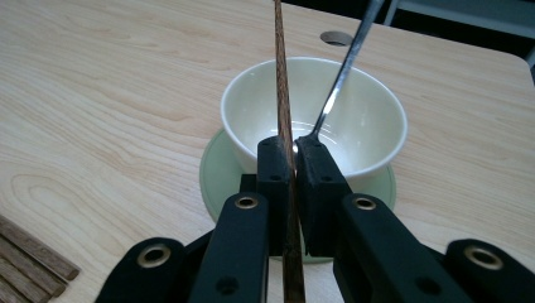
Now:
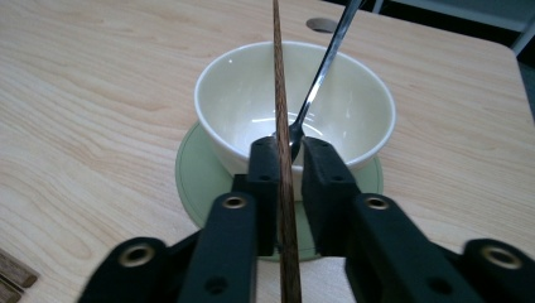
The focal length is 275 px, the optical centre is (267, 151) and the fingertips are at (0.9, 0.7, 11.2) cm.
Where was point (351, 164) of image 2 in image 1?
[365, 172]
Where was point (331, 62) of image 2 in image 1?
[346, 76]
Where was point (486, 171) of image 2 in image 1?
[497, 180]
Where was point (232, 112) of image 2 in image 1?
[254, 122]
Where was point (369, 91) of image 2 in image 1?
[381, 103]
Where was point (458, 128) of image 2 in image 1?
[470, 138]
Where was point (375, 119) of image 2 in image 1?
[388, 129]
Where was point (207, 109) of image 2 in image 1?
[231, 119]
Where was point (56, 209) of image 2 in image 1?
[93, 211]
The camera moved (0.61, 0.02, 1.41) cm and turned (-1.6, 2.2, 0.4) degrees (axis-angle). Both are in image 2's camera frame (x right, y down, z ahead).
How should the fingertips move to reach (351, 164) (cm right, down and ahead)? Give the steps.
In image 1: (365, 172)
Lens distortion: small
Without the rotation = (365, 172) rotated by (1.6, -2.2, -0.4) degrees = (353, 163)
Shift in x = 353 - 351 = 2 px, too small to triangulate
Depth ≈ 13.2 cm
Right of the camera = (x - centre x) * depth / focal length = (351 - 267) * 13.2 / 275 = 4.0 cm
Down from the camera = (y - centre y) * depth / focal length = (164 - 151) * 13.2 / 275 = 0.6 cm
From the fingertips = (right, down, depth) - fingertips = (4.0, 0.6, 13.2) - (0.9, 0.7, 11.2) = (3.1, -0.1, 2.0) cm
Between the fingers? no
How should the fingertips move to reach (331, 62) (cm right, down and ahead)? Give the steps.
In image 1: (346, 76)
Lens distortion: small
Without the rotation = (346, 76) rotated by (1.6, -2.2, -0.4) degrees = (335, 68)
Shift in y = 68 - 62 = 6 px, too small to triangulate
Depth ≈ 20.0 cm
Right of the camera = (x - centre x) * depth / focal length = (331 - 267) * 20.0 / 275 = 4.7 cm
Down from the camera = (y - centre y) * depth / focal length = (62 - 151) * 20.0 / 275 = -6.5 cm
From the fingertips = (right, down, depth) - fingertips = (4.7, -6.5, 20.0) - (0.9, 0.7, 11.2) = (3.8, -7.2, 8.8) cm
Between the fingers? no
